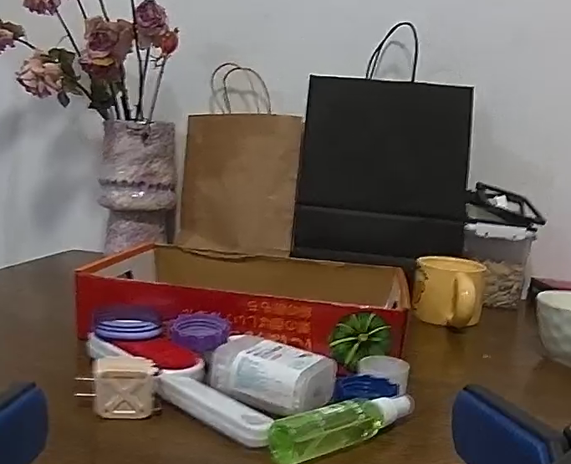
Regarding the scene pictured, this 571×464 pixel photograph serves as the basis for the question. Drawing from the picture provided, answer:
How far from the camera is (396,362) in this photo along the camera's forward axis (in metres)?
0.556

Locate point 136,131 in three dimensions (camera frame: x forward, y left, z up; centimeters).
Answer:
(98.4, 24.0, 16.3)

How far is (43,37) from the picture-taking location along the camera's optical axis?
3.716 feet

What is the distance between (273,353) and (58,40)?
2.935 ft

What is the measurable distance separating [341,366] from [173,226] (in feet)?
1.890

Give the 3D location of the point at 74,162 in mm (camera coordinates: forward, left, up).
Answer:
(1154, 406, 135)

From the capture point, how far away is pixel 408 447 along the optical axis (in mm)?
436

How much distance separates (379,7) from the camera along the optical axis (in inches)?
39.37

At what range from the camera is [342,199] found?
939mm

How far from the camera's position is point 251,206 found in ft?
3.298

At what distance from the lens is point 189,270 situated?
0.827 meters

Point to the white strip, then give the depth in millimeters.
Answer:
[217, 402], 453 millimeters

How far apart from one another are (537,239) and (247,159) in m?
0.505

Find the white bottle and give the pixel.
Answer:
[272,373]

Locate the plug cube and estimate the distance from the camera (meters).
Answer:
[123, 384], 0.444 meters

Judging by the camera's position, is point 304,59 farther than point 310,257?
Yes

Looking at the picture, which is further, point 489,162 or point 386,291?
point 489,162

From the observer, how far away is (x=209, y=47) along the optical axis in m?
1.071

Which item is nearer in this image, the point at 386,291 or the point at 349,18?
the point at 386,291

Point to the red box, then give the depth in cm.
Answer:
(243,303), 58.3 cm

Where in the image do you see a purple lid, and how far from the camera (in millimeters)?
(199, 329), 552 millimeters

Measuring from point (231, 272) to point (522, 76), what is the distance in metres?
0.578

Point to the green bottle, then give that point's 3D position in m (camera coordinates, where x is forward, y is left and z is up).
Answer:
(330, 428), at (0.413, -0.032, -0.134)
